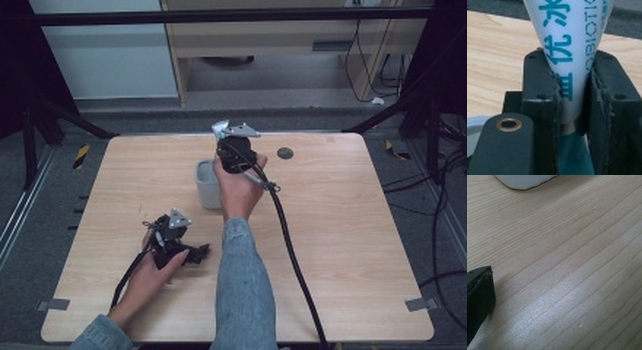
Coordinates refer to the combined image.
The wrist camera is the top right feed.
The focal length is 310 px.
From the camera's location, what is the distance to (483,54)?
14.18 inches

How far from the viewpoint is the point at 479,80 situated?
0.334 m

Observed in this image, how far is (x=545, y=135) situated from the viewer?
8.1 cm

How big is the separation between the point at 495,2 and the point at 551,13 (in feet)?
4.779

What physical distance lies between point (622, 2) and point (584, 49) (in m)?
1.376

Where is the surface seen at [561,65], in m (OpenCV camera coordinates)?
(0.002, -0.006, 0.089)

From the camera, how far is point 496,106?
31.2cm

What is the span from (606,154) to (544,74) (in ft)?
0.089

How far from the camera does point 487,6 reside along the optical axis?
143.7 cm

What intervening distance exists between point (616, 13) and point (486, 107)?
1.128m

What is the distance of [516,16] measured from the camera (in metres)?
1.378

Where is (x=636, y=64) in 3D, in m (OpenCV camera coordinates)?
(0.087, -0.025, 0.337)

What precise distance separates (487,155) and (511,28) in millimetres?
339

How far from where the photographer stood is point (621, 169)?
0.276ft

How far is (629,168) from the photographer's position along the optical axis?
82 millimetres

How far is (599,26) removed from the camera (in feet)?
0.274

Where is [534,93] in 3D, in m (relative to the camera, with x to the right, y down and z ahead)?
(-0.005, 0.001, 0.081)
